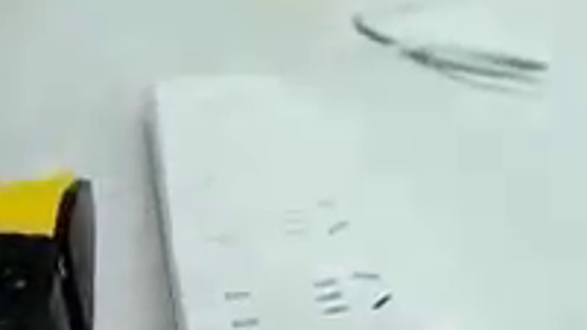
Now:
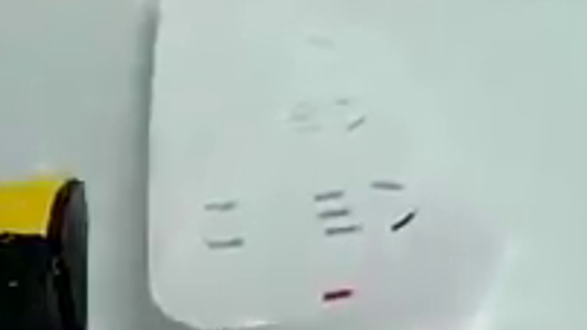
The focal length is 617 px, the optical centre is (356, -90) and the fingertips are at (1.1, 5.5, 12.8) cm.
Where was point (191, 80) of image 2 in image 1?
[193, 189]
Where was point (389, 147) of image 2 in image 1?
[369, 245]
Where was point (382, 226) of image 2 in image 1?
[366, 306]
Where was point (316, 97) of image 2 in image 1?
[302, 203]
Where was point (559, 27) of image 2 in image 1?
[514, 131]
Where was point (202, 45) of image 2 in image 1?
[197, 155]
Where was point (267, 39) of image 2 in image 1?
[251, 148]
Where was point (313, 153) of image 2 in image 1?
[306, 250]
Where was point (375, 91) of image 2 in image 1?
[352, 195]
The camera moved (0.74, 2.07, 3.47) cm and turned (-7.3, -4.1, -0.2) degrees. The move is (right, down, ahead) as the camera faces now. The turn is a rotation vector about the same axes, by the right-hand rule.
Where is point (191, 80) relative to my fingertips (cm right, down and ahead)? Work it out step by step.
Same point in image 1: (193, 189)
Lens distortion: too large to triangulate
Depth by eye ~ 17.4 cm
Right of the camera ~ -4.9 cm
Down from the camera ~ 5.1 cm
From the fingertips = (right, down, depth) - fingertips = (-4.9, 5.1, 17.4) - (1.1, 5.5, 12.8) = (-6.0, -0.4, 4.6) cm
Would the fingertips close on that exact spot? no
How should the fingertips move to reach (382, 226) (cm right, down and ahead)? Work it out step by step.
Same point in image 1: (366, 306)
Lens distortion: large, but it has little effect on this depth
Without the rotation = (366, 306) rotated by (7.3, 4.1, 0.2) degrees = (407, 204)
Shift in x = 407 - 382 = 25 px
Pixels from centre = 407 - 356 = 51 px
Depth = (focal length * move right - pixels from centre * move ahead) / shift = (617 * 0.74 - 51 * 3.47) / 25 = (456.58 - 176.97) / 25 = 279.61 / 25 = 11.2 cm
Right of the camera ~ 0.5 cm
Down from the camera ~ 6.4 cm
From the fingertips = (right, down, depth) - fingertips = (0.5, 6.4, 11.2) - (1.1, 5.5, 12.8) = (-0.6, 0.9, -1.6) cm
Would the fingertips close on that exact spot? yes
